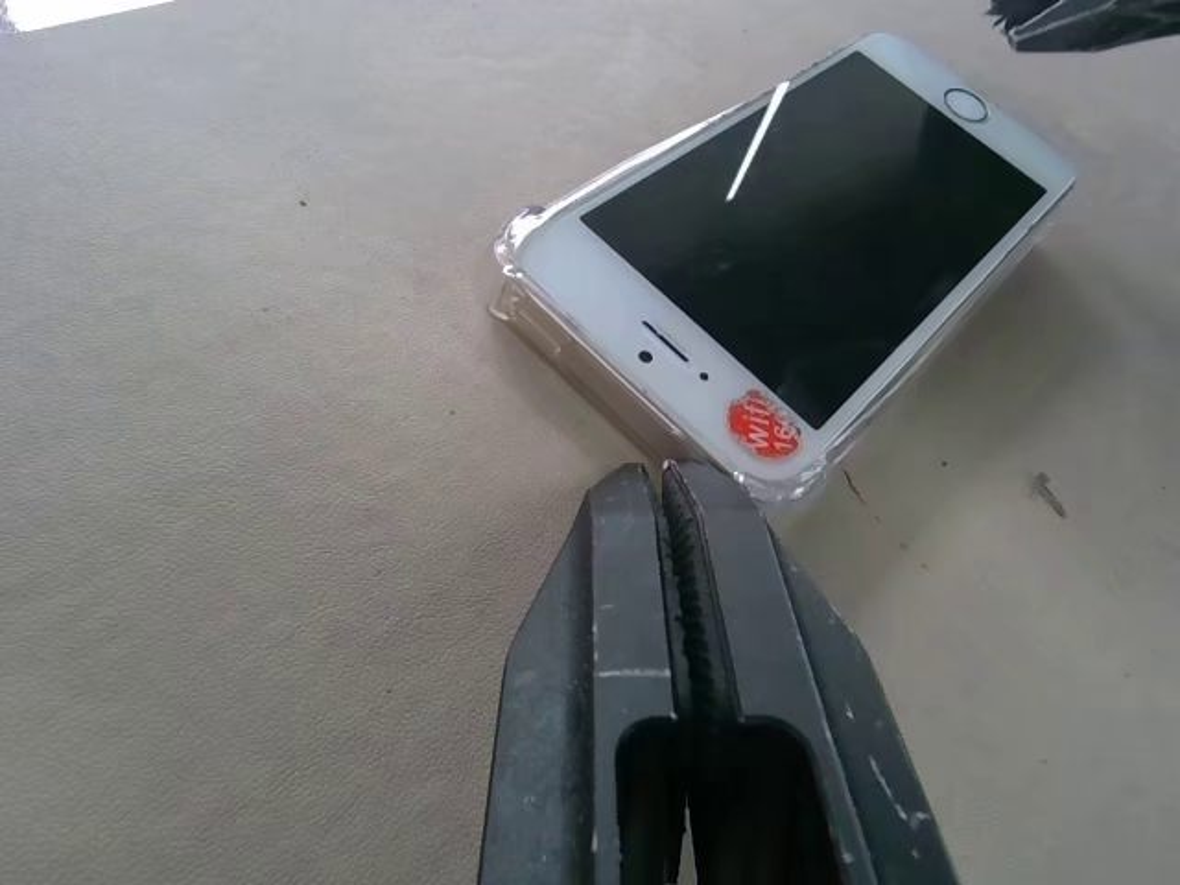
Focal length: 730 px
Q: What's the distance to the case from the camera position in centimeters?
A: about 10.9cm
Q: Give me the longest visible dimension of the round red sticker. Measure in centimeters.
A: about 1.2cm
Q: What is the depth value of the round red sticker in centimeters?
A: about 11.0cm
